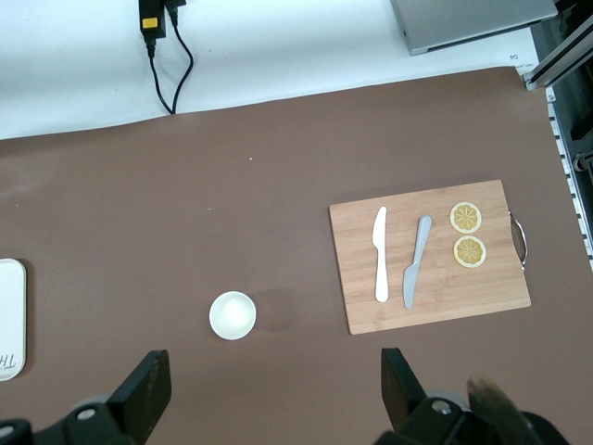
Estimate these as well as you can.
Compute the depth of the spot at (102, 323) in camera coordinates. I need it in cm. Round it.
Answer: 66
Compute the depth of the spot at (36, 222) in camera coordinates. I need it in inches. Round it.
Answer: 27
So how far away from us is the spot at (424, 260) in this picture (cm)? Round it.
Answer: 65
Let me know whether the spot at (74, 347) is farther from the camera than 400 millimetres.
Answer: Yes
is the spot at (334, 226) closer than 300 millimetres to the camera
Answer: No
